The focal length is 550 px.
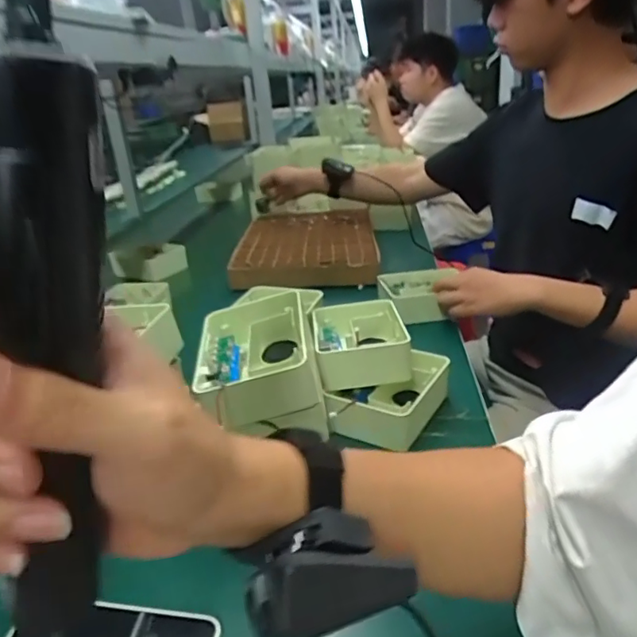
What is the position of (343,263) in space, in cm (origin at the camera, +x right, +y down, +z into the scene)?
(4.7, -10.3, 102.1)

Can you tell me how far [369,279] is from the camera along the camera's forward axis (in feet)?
3.41

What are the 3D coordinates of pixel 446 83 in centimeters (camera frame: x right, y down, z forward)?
(50.0, -91.8, 213.9)

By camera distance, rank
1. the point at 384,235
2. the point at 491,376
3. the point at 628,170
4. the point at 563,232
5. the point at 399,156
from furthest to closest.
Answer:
1. the point at 399,156
2. the point at 384,235
3. the point at 491,376
4. the point at 563,232
5. the point at 628,170

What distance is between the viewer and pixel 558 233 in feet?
2.67

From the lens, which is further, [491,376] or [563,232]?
[491,376]

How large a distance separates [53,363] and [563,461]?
0.848 ft

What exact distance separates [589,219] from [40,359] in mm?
780

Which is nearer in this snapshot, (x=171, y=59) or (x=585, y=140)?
(x=585, y=140)

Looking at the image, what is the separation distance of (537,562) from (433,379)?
33.0cm

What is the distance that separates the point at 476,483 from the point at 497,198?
72.2 cm

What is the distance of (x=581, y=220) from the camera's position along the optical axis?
78.6 cm

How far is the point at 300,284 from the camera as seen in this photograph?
998 mm

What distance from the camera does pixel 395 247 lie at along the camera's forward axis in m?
1.32

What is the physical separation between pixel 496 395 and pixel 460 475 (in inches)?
28.57

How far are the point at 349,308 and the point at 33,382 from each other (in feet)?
1.86

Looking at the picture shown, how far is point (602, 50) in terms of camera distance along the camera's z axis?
77.9 cm

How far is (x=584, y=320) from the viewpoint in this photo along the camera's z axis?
74.5 cm

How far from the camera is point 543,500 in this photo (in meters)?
0.31

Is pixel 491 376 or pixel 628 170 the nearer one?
pixel 628 170

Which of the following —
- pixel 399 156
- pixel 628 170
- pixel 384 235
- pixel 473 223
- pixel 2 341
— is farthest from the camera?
pixel 473 223

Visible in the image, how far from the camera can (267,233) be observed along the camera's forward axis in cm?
123.0

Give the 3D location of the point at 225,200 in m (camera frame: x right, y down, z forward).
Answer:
(-0.331, -0.422, 1.962)
